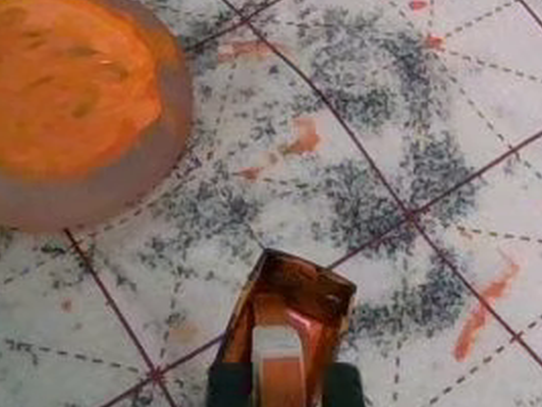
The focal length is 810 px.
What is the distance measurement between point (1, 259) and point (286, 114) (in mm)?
106

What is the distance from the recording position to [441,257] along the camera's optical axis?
26.4 centimetres

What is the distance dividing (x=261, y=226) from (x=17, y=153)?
0.08 m

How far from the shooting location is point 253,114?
0.918 feet

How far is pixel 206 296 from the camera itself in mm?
248

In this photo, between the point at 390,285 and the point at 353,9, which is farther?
the point at 353,9

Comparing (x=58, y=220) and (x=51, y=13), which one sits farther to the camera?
(x=51, y=13)

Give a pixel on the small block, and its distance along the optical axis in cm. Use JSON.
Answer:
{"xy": [280, 395], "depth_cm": 16.2}

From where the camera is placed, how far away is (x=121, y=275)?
0.25 metres

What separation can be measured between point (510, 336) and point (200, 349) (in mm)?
95

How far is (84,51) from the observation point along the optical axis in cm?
27.1

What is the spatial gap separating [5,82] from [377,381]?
6.02 inches

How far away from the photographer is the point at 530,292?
26.2 centimetres

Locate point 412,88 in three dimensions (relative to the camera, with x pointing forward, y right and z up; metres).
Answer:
(0.290, 0.051, 0.042)

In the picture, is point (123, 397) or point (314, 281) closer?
point (314, 281)

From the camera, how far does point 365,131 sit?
28.0cm

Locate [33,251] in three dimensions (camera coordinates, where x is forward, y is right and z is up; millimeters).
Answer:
(249, -74, -15)

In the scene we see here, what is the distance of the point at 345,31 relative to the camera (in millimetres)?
299
